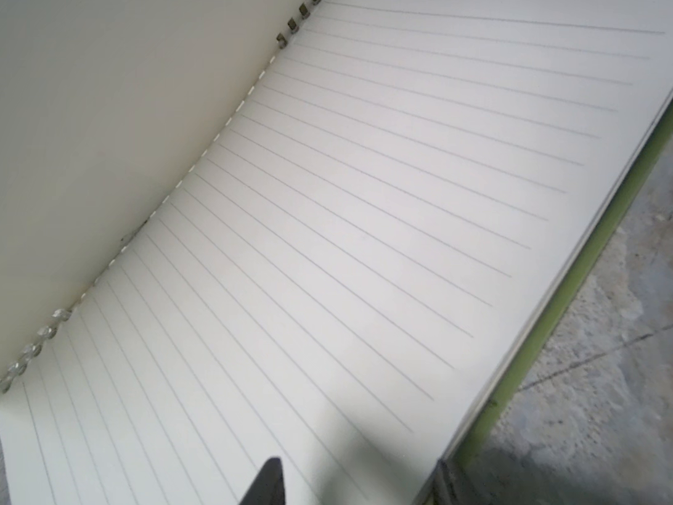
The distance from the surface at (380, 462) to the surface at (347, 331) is 4 cm.
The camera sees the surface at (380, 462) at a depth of 11 cm.
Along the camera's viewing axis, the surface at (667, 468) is 8 cm out.
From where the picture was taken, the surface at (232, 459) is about 13 cm away.
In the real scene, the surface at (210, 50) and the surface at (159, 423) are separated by 14 cm, point to point.
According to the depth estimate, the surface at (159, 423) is 15 cm from the camera.
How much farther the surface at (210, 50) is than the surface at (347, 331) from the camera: 5 cm.
